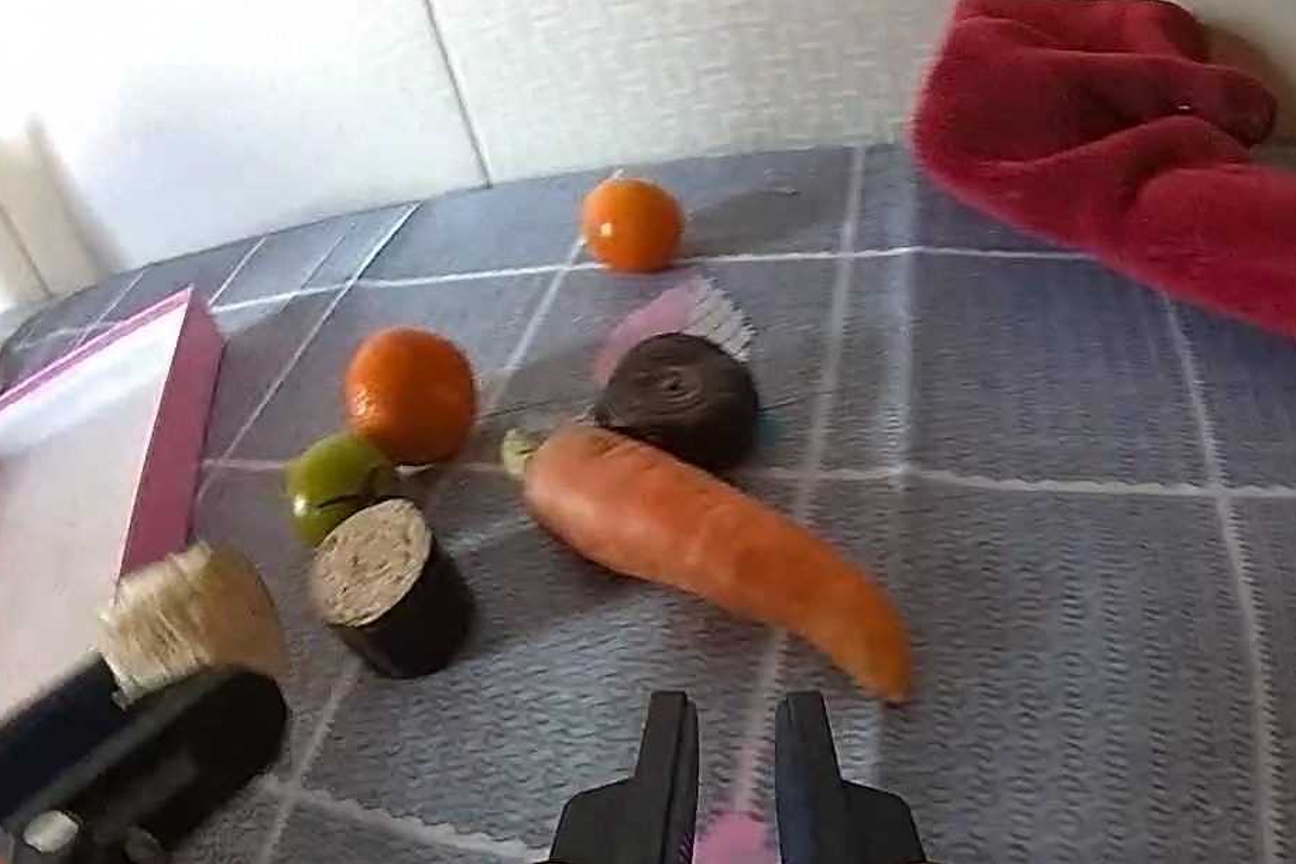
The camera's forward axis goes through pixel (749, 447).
<question>Using a camera-centered coordinate system with x right, y up, z forward, where is the carrot, in inches?</question>
<answer>(-1.0, -0.1, 7.5)</answer>
